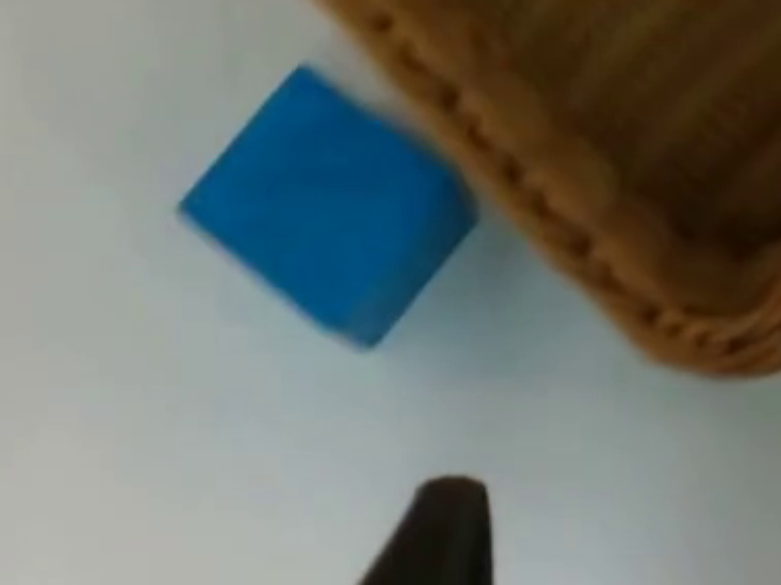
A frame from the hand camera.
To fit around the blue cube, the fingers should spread 0.06 m.
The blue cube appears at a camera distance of 0.30 m.
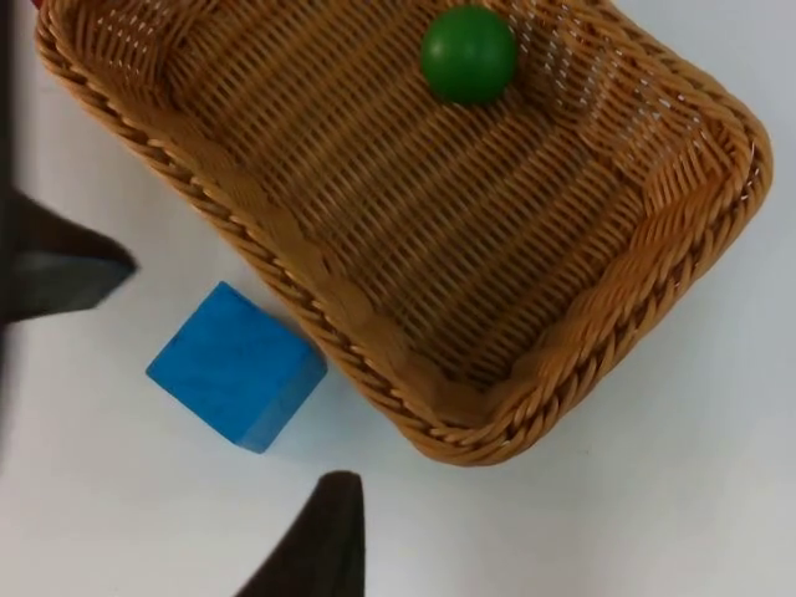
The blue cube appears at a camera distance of 0.31 m.
